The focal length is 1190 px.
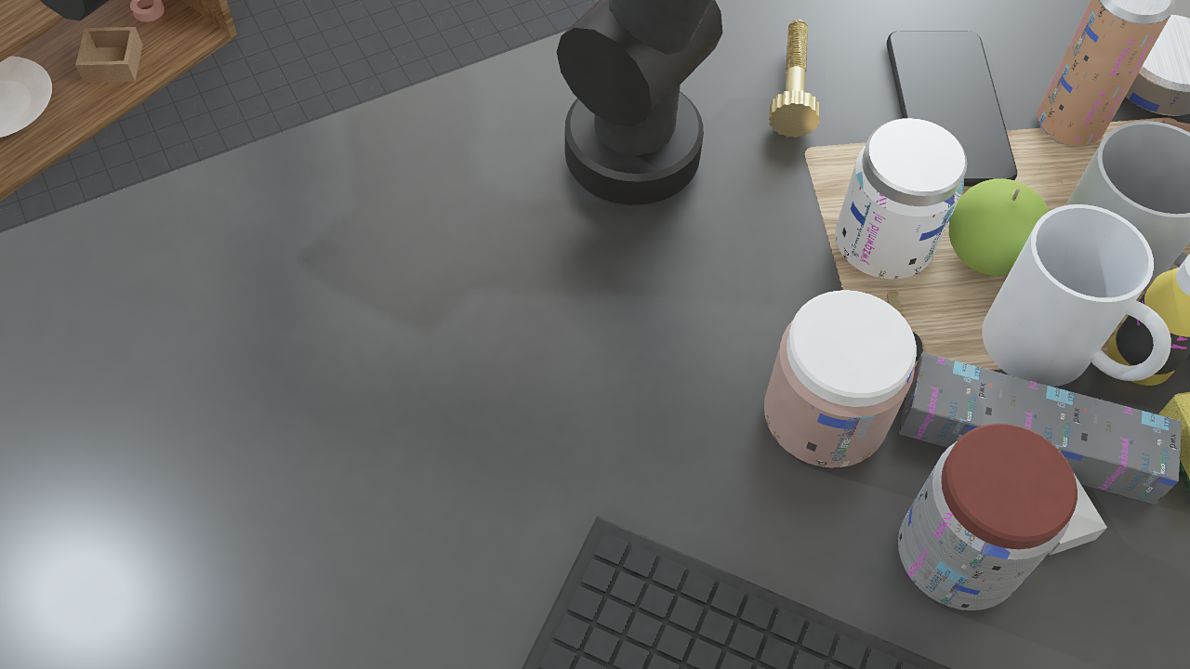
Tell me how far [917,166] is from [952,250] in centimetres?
11.1

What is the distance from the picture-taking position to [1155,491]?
753 millimetres

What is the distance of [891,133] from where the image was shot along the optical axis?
80.0 cm

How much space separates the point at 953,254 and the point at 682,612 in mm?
348

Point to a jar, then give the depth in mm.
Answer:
[987,516], 643 mm

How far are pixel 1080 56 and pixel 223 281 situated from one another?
2.087 feet

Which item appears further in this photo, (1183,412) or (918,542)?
(1183,412)

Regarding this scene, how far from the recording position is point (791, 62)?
0.936 m

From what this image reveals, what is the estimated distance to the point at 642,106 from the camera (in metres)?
0.792

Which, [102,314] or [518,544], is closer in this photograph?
[518,544]

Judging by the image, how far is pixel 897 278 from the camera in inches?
33.42

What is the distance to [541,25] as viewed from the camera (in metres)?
2.276

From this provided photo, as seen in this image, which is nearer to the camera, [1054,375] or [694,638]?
[694,638]

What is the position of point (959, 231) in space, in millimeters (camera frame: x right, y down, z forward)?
(254, -72, 832)

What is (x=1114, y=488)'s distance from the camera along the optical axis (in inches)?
30.11

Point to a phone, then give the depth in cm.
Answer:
[953, 96], 94.3 cm

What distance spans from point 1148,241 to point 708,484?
343 millimetres

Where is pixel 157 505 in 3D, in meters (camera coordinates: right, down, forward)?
(-0.276, 0.108, 0.753)

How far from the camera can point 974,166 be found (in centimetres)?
90.4
